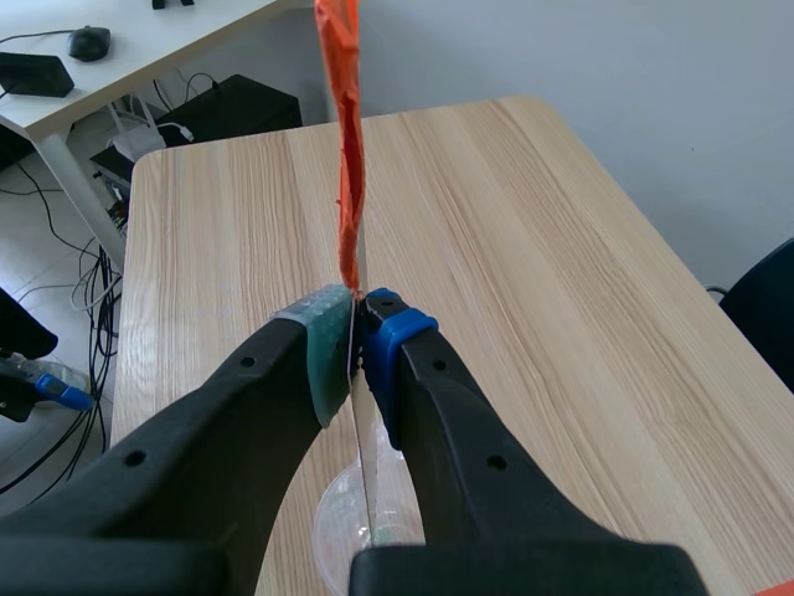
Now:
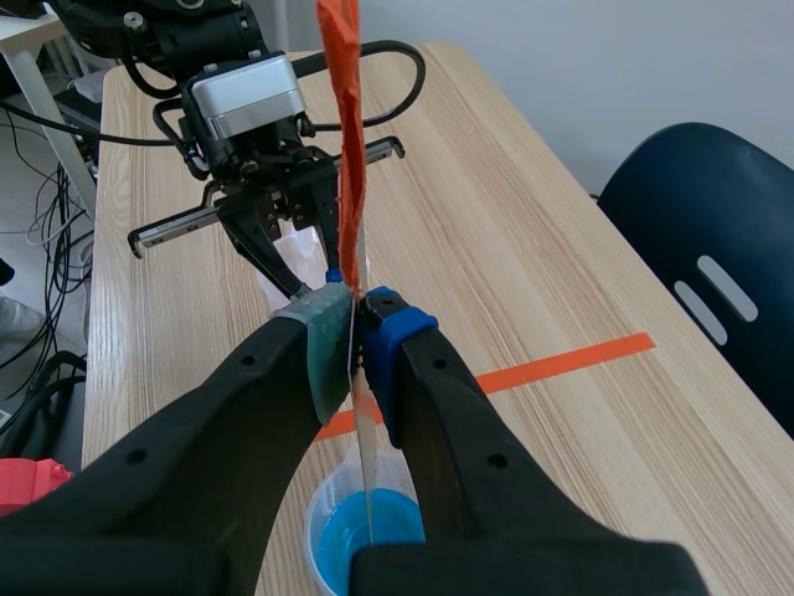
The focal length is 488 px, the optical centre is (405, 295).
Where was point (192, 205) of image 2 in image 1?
[230, 353]
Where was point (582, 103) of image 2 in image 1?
[687, 154]
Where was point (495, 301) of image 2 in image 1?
[628, 508]
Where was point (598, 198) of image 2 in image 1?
[725, 293]
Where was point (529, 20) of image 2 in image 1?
[623, 59]
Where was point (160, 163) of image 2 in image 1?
[192, 290]
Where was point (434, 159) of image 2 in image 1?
[527, 272]
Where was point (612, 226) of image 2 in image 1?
[774, 373]
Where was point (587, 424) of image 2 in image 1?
out of view
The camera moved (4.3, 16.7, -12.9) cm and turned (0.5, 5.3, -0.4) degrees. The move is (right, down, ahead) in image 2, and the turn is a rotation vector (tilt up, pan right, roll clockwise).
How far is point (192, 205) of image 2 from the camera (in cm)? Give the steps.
Same point in image 1: (230, 353)
Lens distortion: small
Corrected for the turn = (230, 353) rotated by (-0.5, -5.3, 0.4) degrees = (176, 358)
Parallax in y = 358 - 205 = 153 px
Pixels from centre = 358 - 295 = 63 px
Depth = (focal length * move down - pixels from centre * move ahead) / parallax = (488 * 16.7 - 63 * (-12.9)) / 153 = (8149.6 - (-812.7)) / 153 = 8962.3 / 153 = 58.6 cm
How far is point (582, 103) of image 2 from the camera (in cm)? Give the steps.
Same point in image 1: (687, 154)
Lens distortion: small
Corrected for the turn = (687, 154) rotated by (-0.5, -5.3, 0.4) degrees = (630, 167)
Parallax in y = 167 - 103 = 64 px
Pixels from centre = 167 - 295 = -128 px
Depth = (focal length * move down - pixels from centre * move ahead) / parallax = (488 * 16.7 - (-128) * (-12.9)) / 64 = (8149.6 - 1651.2) / 64 = 6498.4 / 64 = 101.5 cm
